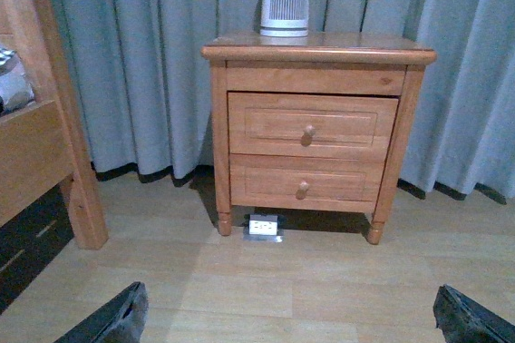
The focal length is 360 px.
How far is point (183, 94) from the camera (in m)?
1.090
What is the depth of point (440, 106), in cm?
106.0
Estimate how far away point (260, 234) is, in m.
1.032
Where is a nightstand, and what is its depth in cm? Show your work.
Pixel: (313, 112)
Edge pixels: (213, 129), (406, 140)
Span in pixels = √((406 − 213)² + (140 − 129)²) = 193 px
True span ≈ 43.4 cm
Distance from the camera = focal length × true span ÷ span in pixels = 360 × 43.4 ÷ 193 = 81.0 cm
